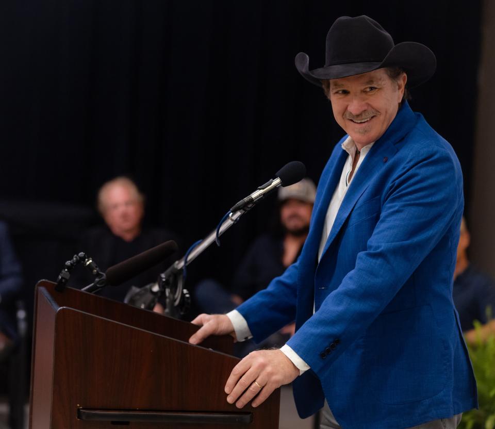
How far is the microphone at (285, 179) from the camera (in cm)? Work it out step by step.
Edges: (230, 210), (304, 165)
True span parallel to the image plane ≈ 18.2 cm
Apparent span = √((304 − 230)² + (210 − 165)²) = 87 px
Focal length ≈ 2500 px
Depth = focal length × true span / apparent span = 2500 × 18.2 / 87 = 523.0 cm
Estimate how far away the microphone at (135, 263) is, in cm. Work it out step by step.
Edges: (83, 291), (177, 243)
True span parallel to the image plane ≈ 22.2 cm
Apparent span = √((177 − 83)² + (291 − 243)²) = 106 px
Depth = focal length × true span / apparent span = 2500 × 22.2 / 106 = 523.6 cm
